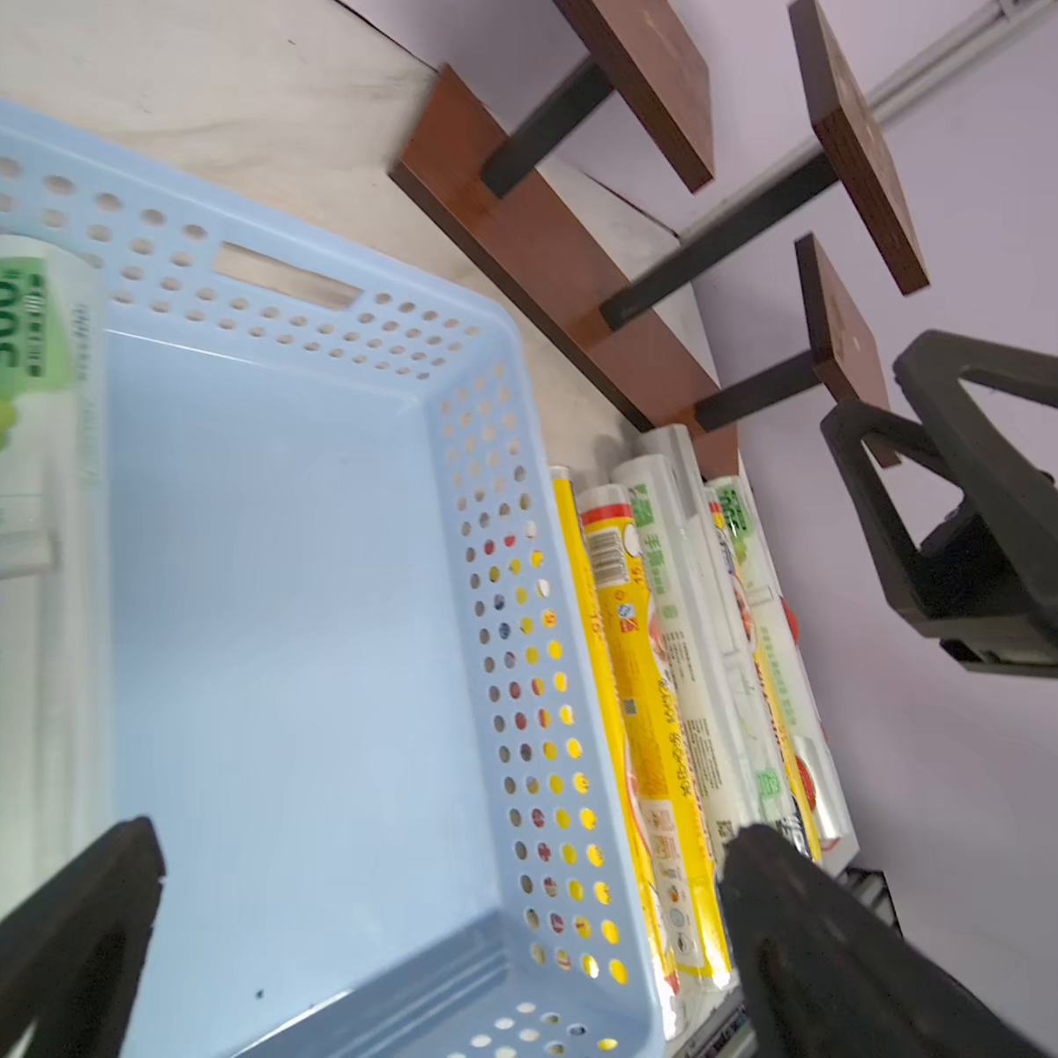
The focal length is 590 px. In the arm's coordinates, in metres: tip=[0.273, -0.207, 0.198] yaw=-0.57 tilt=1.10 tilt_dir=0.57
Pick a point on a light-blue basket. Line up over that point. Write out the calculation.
Light-blue basket: pixel (355, 773)
Where the gripper would land: (143, 849)
Offset right in the image: about 0.088 m
Offset up in the image: about 0.029 m
Image right, in the arm's axes = (cos(yaw), sin(yaw)) = (cos(-0.57), sin(-0.57)) = (0.842, -0.540)
Image up, in the arm's axes = (-sin(yaw), cos(yaw)) = (0.540, 0.842)
Move = offset right * image right + offset up * image up = 0.088 * (0.842, -0.540) + 0.029 * (0.540, 0.842) = (0.090, -0.023) m
Target = tip + move = (0.273, -0.207) + (0.090, -0.023) = (0.363, -0.230) m
Length of the move = sqrt(0.090^2 + (-0.023)^2) = 0.093 m
Lined up before moving (within 0.02 m)? 0.093 >= 0.02, so no
